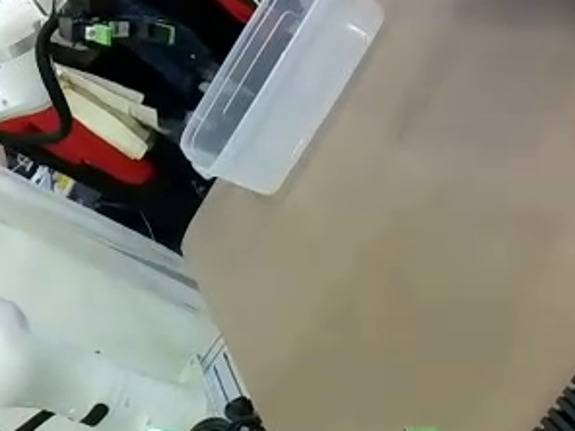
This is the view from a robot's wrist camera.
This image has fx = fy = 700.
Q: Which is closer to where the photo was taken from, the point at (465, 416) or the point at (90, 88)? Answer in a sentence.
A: Of the point at (465, 416) and the point at (90, 88), the camera is closer to the point at (465, 416).
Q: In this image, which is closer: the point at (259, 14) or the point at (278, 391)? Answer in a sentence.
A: Measured from the camera, the closer of the point at (259, 14) and the point at (278, 391) is the point at (278, 391).
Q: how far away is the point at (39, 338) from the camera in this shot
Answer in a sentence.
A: The range from the camera to the point at (39, 338) is 96.5 centimetres.
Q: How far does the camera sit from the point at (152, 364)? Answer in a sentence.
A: The estimated depth of the point at (152, 364) from the camera is 216.1 centimetres.
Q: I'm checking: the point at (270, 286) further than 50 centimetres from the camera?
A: yes
